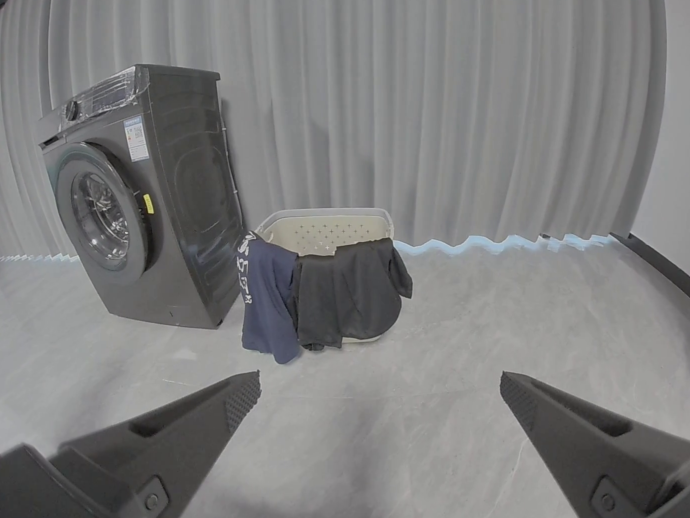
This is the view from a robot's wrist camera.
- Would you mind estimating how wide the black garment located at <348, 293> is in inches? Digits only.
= 12.3
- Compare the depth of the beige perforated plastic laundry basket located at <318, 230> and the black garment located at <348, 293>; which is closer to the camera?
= black garment
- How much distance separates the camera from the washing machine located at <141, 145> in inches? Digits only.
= 19.4
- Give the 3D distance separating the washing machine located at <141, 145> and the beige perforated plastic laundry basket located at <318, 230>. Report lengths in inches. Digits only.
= 22.7
